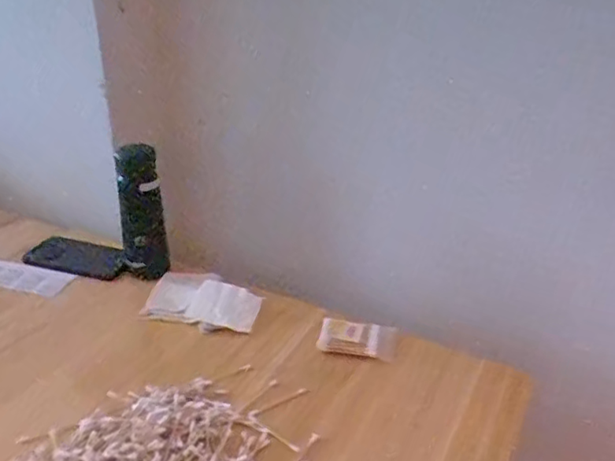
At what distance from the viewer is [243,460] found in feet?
1.784

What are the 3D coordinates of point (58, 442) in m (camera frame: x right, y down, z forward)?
(-0.241, 0.206, 0.575)

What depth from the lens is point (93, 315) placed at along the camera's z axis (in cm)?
76.9

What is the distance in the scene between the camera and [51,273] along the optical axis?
809mm

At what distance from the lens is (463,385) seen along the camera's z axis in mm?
635

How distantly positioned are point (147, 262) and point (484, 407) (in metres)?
0.458

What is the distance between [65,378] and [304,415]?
0.310m

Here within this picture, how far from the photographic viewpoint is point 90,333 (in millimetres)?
756

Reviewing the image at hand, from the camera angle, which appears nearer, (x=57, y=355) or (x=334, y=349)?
(x=334, y=349)

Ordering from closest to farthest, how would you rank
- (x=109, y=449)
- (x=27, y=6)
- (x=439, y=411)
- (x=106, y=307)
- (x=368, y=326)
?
(x=109, y=449)
(x=439, y=411)
(x=368, y=326)
(x=106, y=307)
(x=27, y=6)

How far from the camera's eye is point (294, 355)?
666mm

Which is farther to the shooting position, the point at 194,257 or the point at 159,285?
the point at 194,257

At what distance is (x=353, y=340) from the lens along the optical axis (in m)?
0.670

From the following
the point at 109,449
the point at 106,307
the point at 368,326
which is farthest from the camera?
the point at 106,307

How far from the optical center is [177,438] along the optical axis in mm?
552

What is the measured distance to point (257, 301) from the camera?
28.75 inches

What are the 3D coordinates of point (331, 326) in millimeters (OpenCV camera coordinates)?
(28, 110, 679)

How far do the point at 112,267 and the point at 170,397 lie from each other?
0.258m

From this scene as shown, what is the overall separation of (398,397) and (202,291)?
28.2 cm

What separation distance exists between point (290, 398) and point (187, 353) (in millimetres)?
146

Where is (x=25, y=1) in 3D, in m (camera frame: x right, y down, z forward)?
(-0.409, -0.333, 0.861)

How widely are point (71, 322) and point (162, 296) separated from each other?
0.123 m

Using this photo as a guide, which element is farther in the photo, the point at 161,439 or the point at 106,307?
the point at 106,307
